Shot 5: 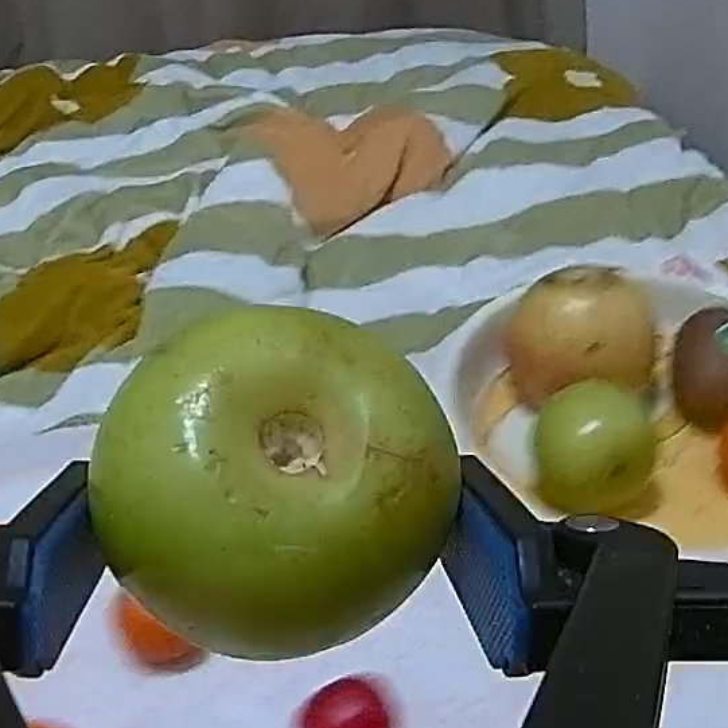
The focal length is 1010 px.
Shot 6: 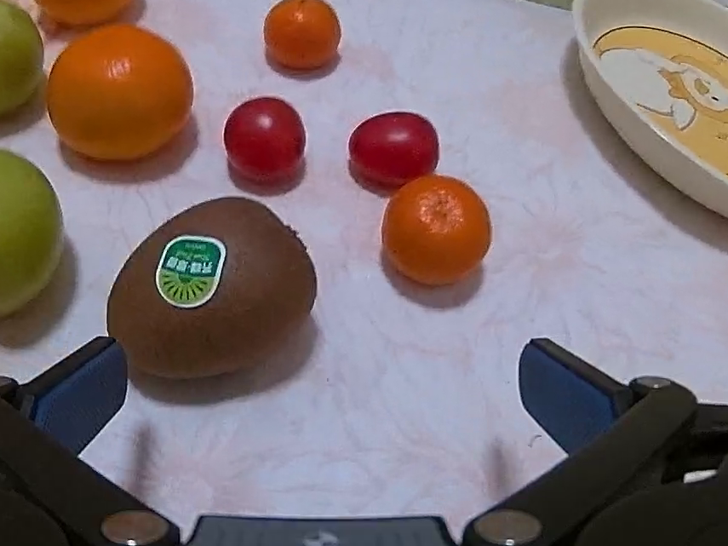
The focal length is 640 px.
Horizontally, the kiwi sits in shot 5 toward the right.
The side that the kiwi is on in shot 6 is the left.
